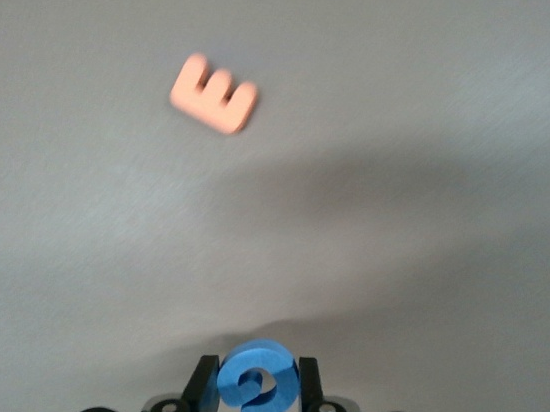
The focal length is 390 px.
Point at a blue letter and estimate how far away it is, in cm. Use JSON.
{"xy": [256, 381], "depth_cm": 15.6}
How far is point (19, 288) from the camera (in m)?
0.174
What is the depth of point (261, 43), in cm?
15.7
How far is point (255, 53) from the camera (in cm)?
15.7
